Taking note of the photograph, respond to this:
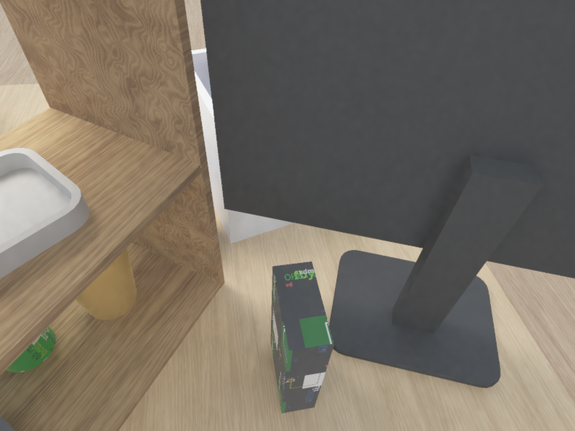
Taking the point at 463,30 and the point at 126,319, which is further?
the point at 126,319

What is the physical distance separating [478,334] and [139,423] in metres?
0.436

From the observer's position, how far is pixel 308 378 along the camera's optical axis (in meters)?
0.371

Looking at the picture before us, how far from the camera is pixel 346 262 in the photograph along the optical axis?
22.87 inches

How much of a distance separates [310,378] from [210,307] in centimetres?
20.7

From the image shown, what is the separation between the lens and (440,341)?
0.502 meters

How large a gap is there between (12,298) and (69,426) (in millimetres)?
225

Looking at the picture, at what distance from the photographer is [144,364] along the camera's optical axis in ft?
1.525

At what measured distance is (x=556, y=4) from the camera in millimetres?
243

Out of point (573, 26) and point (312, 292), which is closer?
point (573, 26)

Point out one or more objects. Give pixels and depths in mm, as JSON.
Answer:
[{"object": "box", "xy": [298, 335], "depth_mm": 324}, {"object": "monitor", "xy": [405, 154], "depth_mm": 349}]

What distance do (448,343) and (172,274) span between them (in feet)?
1.276

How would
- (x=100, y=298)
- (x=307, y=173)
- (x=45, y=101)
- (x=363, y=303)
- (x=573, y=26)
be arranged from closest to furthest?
(x=573, y=26), (x=307, y=173), (x=100, y=298), (x=363, y=303), (x=45, y=101)

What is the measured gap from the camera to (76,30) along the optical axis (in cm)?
33.5

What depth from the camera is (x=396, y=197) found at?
388 mm

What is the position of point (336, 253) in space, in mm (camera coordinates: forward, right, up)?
(604, 78, -61)

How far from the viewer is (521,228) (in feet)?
1.248

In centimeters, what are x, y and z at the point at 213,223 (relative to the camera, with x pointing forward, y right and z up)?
(45.7, -8.8, -1.0)
